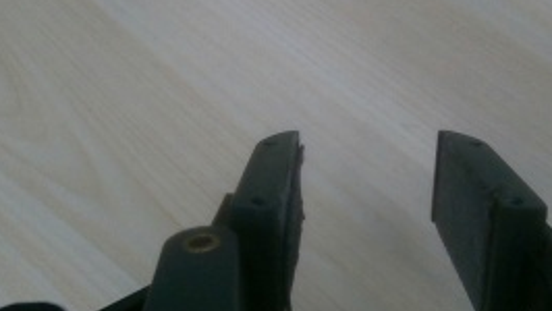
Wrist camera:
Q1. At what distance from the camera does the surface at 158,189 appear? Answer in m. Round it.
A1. The depth is 0.15 m.

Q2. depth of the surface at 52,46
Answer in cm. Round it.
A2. It's about 18 cm away.

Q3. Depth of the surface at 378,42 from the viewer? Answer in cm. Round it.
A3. Looks like 16 cm.

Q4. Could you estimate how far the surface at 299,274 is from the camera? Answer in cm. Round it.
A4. Maybe 14 cm.

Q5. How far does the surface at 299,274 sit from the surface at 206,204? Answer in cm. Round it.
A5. It comes to 4 cm.

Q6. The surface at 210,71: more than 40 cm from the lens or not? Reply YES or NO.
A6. NO

